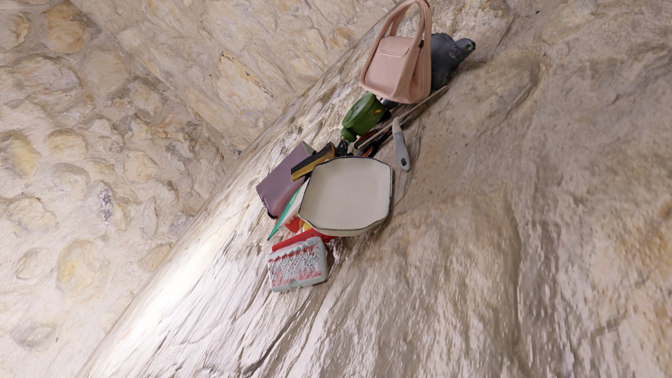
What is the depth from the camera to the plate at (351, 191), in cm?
90.1
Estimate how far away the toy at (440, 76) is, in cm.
113.1
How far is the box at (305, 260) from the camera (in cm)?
93.2
